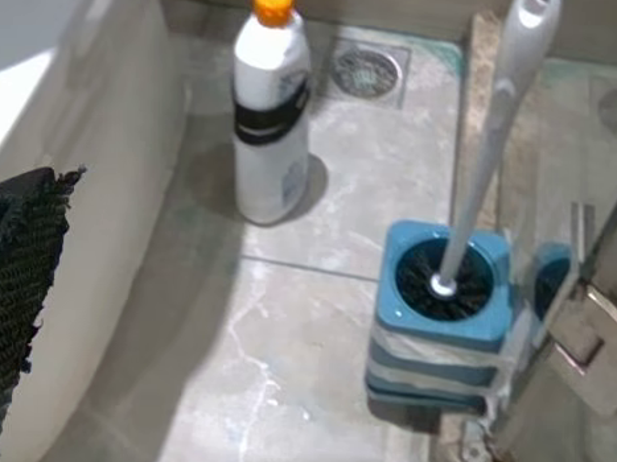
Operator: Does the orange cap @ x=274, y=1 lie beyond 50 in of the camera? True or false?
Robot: False
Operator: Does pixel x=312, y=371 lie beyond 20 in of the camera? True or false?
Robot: True
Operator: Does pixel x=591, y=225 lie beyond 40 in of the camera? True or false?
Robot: False
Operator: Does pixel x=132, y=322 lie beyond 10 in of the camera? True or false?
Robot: True
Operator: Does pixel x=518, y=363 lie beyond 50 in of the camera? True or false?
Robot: False
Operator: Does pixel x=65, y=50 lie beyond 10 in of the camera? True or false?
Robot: True
